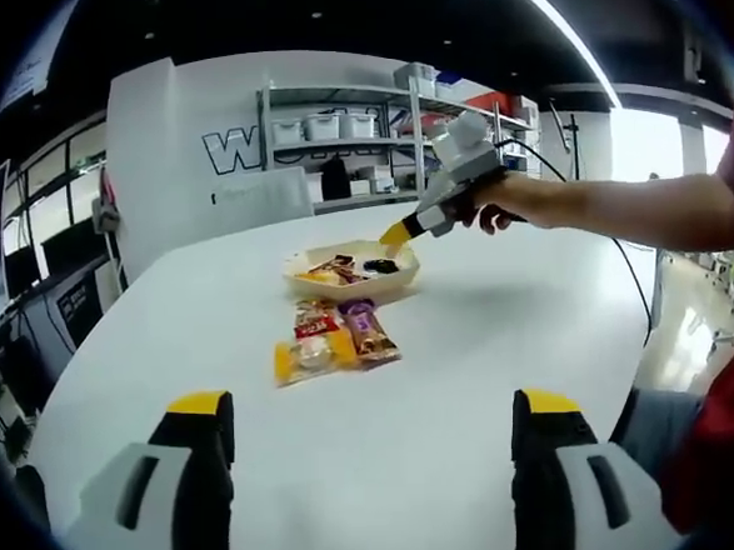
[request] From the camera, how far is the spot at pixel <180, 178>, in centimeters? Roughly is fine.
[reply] 196 centimeters.
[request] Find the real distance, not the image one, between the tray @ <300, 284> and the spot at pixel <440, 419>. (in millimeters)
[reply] Roughly 252 millimeters in a straight line.
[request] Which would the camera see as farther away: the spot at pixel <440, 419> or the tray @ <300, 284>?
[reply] The tray @ <300, 284> sits farther back.
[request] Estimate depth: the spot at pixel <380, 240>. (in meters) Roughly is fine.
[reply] Around 0.34 meters.
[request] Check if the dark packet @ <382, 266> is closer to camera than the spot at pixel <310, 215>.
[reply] Yep.
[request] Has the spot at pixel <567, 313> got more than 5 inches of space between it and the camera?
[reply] Yep.
